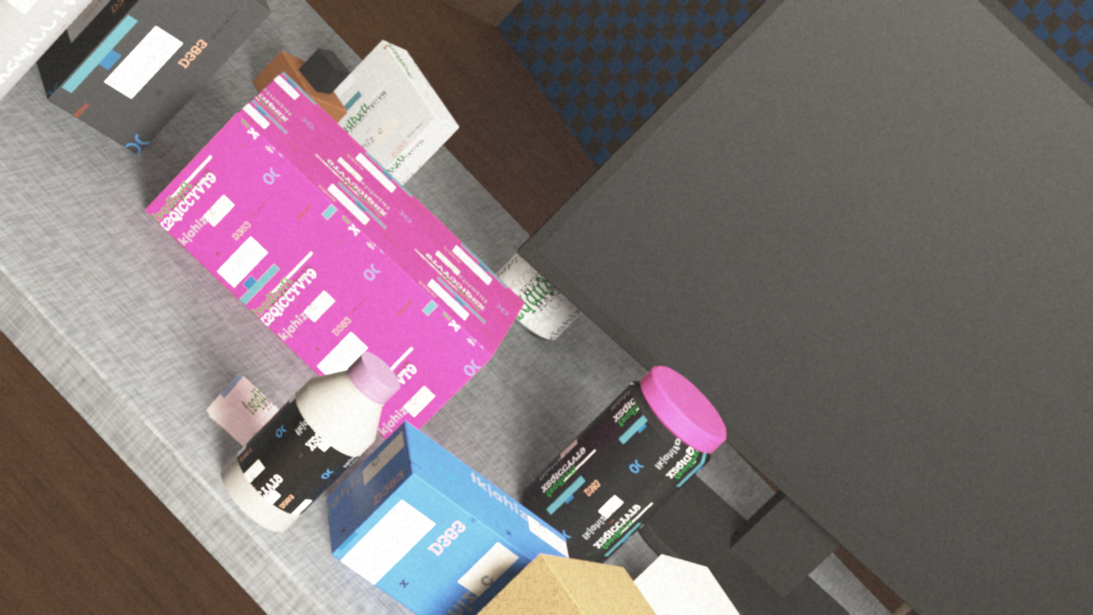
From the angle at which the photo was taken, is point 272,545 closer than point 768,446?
Yes

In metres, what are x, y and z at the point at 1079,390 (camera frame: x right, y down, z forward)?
(0.378, 0.059, 2.695)

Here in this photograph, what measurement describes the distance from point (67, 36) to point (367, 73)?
375 mm

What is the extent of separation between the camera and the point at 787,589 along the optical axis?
2775 mm

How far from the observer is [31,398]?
13.398 ft

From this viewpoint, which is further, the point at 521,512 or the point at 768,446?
the point at 768,446

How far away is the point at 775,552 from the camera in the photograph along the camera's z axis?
9.073 ft

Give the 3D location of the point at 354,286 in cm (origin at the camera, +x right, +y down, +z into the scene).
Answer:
(-12.3, -1.3, 243.8)

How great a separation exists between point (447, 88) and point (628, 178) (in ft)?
11.016

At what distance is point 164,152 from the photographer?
2548mm

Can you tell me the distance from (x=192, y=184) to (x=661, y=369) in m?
0.340

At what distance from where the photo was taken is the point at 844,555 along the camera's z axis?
5748 millimetres

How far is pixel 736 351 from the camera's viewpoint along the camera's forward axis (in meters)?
2.706

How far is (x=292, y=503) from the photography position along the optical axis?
7.284 feet

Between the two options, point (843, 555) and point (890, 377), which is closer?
point (890, 377)

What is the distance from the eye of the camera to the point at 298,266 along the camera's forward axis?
2.441 meters

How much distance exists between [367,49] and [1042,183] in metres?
3.282
